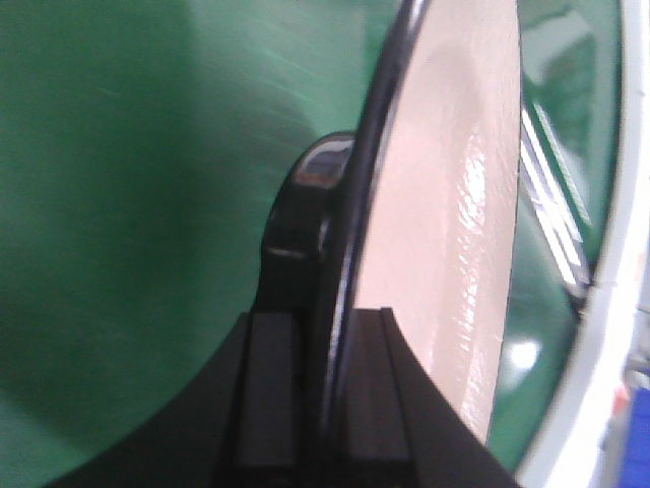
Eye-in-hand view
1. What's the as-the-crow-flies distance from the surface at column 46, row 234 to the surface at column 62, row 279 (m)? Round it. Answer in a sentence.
The distance from the surface at column 46, row 234 to the surface at column 62, row 279 is 0.02 meters.
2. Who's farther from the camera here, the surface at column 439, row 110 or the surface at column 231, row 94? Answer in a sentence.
Of the surface at column 439, row 110 and the surface at column 231, row 94, the one farther from the camera is the surface at column 231, row 94.
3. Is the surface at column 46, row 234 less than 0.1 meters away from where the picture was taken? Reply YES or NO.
NO
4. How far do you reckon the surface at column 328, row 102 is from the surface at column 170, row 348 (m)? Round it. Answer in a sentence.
The distance from the surface at column 328, row 102 to the surface at column 170, row 348 is 0.20 meters.
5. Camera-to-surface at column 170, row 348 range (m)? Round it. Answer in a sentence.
The photo places the surface at column 170, row 348 at a depth of 0.25 meters.
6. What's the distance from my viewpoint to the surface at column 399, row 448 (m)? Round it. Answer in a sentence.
The depth of the surface at column 399, row 448 is 0.07 meters.
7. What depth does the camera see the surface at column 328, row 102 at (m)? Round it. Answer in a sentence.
Seen from the camera, the surface at column 328, row 102 lies at a depth of 0.36 meters.
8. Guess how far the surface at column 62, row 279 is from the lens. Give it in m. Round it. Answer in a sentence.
The surface at column 62, row 279 is at a depth of 0.22 meters.
